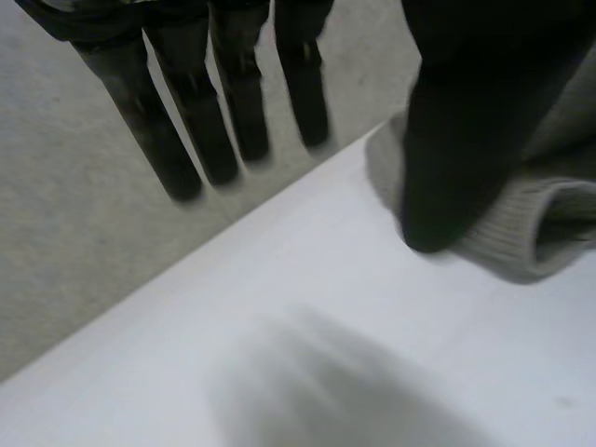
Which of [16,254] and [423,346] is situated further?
[16,254]

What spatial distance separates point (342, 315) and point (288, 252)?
15.7cm

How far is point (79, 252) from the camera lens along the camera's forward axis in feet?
1.92

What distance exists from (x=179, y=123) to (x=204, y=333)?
0.42 m

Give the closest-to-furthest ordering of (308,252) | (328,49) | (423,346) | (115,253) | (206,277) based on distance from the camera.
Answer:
(423,346) → (308,252) → (206,277) → (115,253) → (328,49)

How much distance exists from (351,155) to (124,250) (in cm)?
44.6

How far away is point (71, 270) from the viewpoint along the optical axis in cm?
58.1

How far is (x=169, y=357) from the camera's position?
0.36 meters

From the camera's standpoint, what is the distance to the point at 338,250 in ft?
1.26

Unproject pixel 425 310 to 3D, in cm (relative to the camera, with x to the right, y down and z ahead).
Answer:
(9.1, 6.1, 26.3)

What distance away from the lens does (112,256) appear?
608 millimetres

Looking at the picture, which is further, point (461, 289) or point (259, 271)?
point (259, 271)

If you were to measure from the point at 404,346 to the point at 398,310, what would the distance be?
3.5cm

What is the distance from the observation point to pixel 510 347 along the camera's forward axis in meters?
0.21

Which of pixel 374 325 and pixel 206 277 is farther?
pixel 206 277

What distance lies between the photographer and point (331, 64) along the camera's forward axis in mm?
780

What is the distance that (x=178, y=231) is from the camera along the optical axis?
65.5cm

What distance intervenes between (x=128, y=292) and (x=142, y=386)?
32.7cm

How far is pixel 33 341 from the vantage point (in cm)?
56.4

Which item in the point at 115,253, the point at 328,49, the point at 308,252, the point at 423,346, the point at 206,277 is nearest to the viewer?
the point at 423,346

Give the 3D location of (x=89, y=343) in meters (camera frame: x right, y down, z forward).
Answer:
(-0.295, 0.165, 0.511)

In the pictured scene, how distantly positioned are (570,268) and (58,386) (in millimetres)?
530

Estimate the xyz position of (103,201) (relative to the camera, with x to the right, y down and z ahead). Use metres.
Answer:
(-0.320, -0.041, 0.596)
